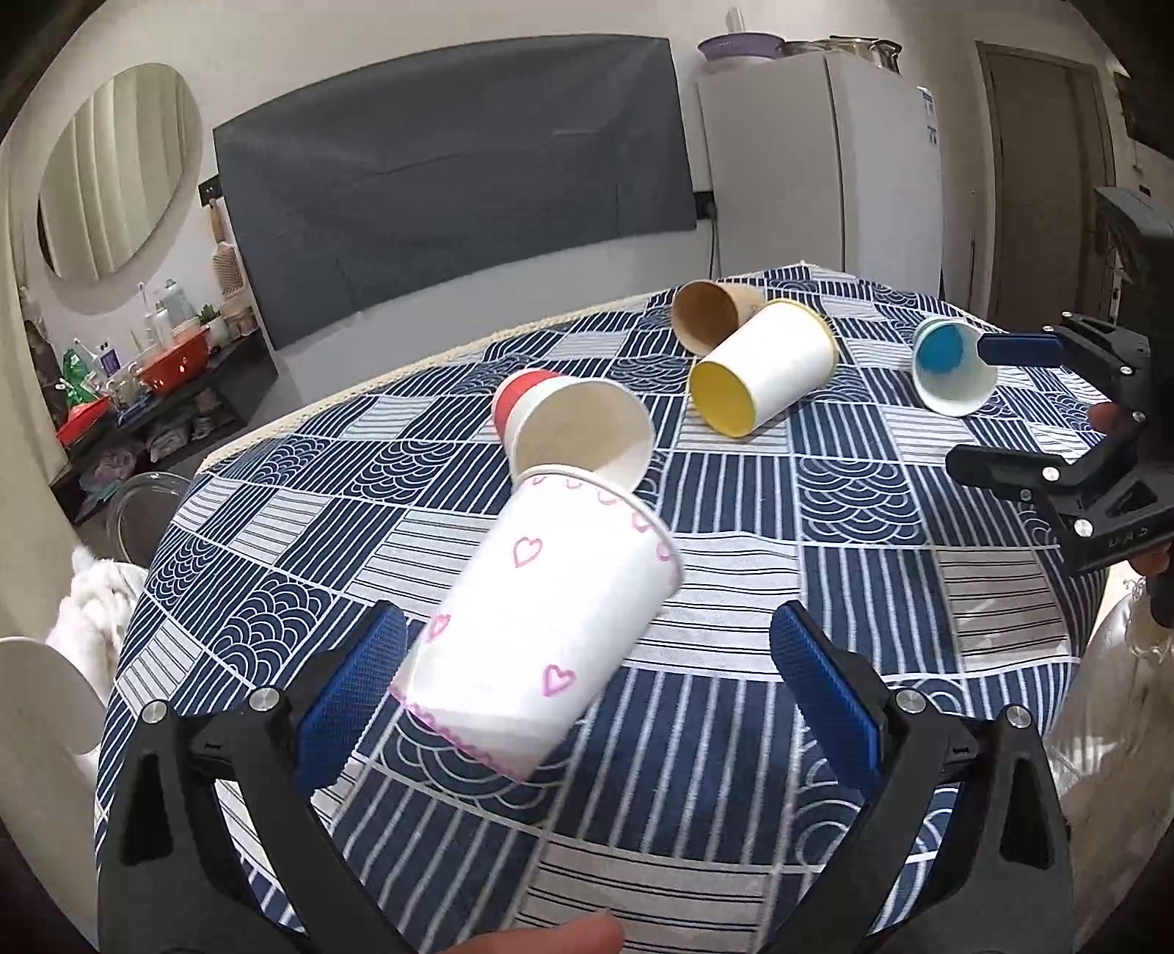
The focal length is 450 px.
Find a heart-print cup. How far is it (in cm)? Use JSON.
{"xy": [569, 577], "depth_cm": 12.8}
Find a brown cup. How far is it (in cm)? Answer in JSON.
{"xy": [706, 310], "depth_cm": 38.6}
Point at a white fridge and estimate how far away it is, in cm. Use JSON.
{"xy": [825, 164], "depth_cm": 70.0}
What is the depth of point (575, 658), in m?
0.121
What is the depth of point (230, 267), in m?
0.712
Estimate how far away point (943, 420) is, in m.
0.256
